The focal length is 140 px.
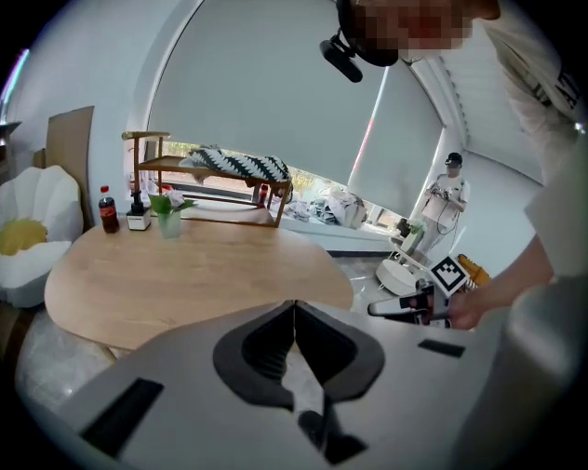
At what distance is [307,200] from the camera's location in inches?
56.08

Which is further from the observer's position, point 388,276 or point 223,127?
point 388,276

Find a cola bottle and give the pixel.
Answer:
[106,209]

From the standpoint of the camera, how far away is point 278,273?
41.7 centimetres

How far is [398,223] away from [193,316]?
8.441 ft

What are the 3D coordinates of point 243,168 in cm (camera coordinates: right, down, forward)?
(-18.9, -24.6, 47.8)

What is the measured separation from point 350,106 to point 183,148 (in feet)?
4.765

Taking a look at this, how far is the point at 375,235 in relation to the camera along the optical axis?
1.575m

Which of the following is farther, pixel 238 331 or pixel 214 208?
pixel 214 208

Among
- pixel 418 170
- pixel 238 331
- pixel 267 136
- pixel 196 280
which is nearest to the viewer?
pixel 238 331

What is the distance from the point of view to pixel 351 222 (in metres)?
1.319

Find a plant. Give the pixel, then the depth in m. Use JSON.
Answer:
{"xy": [167, 219], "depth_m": 0.351}

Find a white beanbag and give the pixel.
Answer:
(20, 241)

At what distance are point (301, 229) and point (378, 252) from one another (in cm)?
135.3

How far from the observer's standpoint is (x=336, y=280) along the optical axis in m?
0.460

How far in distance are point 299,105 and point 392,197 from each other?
5.196ft

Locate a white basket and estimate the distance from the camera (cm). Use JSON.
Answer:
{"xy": [397, 275], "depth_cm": 113.1}

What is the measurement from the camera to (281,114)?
81.3cm

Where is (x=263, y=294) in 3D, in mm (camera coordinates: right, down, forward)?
(-75, 148, 330)

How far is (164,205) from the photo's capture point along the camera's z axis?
32.4 centimetres

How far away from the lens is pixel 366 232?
1.476m
